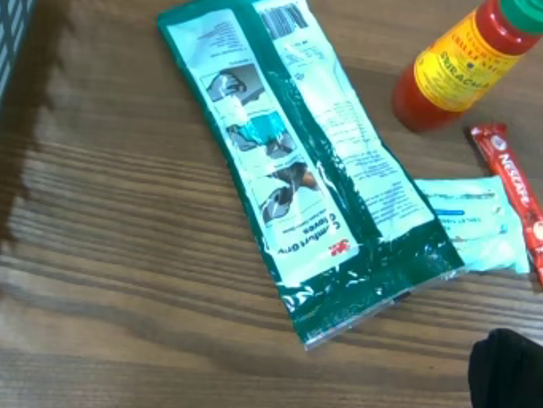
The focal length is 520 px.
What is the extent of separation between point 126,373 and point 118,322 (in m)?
0.034

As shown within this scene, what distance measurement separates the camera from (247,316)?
1.241 feet

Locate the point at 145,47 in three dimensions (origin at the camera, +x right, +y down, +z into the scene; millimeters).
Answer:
(-106, -132, 423)

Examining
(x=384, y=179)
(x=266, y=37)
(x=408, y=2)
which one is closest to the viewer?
(x=384, y=179)

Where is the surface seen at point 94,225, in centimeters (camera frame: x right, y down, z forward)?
(-12.9, 1.6, 37.0)

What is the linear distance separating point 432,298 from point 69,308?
10.70 inches

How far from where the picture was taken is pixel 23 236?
1.167 feet

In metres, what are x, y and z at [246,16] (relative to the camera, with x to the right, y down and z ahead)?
(-0.023, -0.162, 0.438)

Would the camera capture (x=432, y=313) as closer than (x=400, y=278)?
No

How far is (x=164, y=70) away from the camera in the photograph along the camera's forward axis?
0.420m

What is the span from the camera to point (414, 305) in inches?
16.23

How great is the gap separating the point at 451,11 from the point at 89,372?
460 mm

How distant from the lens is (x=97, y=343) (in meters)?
0.348

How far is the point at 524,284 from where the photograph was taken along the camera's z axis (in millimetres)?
442

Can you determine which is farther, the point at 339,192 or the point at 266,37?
the point at 266,37

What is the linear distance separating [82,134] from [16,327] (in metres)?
0.146

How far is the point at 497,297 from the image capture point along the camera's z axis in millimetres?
432

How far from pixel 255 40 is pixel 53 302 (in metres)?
0.260

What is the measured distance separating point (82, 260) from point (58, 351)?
6.2 cm

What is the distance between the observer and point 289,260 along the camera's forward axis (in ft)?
1.243

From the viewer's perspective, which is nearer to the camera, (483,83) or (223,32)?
(483,83)

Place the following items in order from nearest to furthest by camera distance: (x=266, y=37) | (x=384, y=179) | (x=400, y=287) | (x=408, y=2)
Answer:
1. (x=400, y=287)
2. (x=384, y=179)
3. (x=266, y=37)
4. (x=408, y=2)

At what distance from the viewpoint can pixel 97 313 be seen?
354 mm
